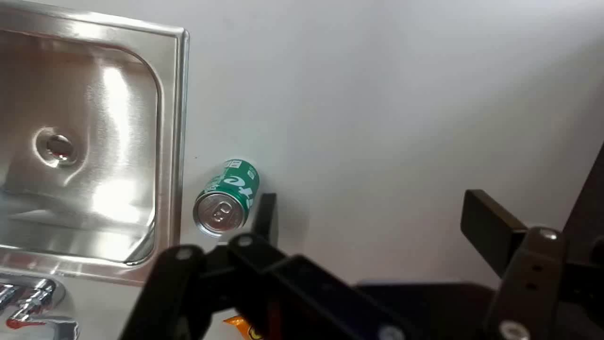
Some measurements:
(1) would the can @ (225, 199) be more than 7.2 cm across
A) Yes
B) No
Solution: B)
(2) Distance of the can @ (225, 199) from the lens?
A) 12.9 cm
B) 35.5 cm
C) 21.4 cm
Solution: B)
